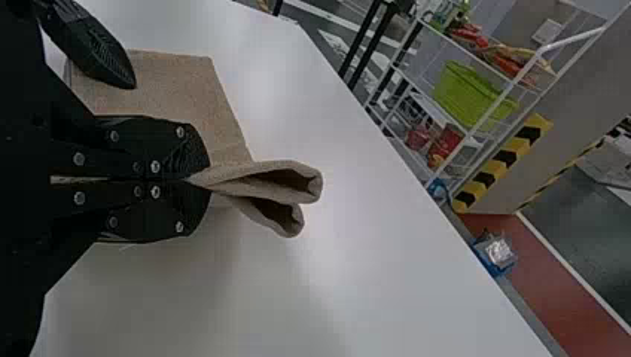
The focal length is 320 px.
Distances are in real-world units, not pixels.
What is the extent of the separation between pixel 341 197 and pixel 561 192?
471.5 cm

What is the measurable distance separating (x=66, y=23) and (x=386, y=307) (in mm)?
440

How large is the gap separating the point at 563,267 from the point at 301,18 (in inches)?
175.69

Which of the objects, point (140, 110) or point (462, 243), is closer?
point (140, 110)

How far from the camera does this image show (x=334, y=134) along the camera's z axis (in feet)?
1.80

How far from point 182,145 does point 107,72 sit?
0.793 feet

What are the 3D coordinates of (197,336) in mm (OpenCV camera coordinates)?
(-89, 115, 231)

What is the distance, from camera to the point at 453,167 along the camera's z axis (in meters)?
1.67

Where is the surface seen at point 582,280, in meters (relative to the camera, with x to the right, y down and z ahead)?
(2.077, 0.819, 2.535)

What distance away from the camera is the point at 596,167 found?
18.080ft

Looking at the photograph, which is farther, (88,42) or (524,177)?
(524,177)

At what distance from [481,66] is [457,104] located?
198 mm

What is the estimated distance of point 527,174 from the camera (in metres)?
2.27

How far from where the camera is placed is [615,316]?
2.34 meters

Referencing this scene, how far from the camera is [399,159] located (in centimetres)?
57.1

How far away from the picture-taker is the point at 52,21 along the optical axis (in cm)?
33.2

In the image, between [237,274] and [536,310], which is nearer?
[237,274]

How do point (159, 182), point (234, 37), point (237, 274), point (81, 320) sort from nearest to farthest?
point (159, 182) → point (81, 320) → point (237, 274) → point (234, 37)

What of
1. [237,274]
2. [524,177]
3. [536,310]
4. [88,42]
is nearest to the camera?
[237,274]

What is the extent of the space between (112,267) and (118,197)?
13.1 centimetres

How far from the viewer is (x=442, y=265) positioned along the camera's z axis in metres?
0.41

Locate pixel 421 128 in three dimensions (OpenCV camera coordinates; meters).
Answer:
(0.564, -0.270, 1.795)

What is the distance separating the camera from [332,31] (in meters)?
5.03
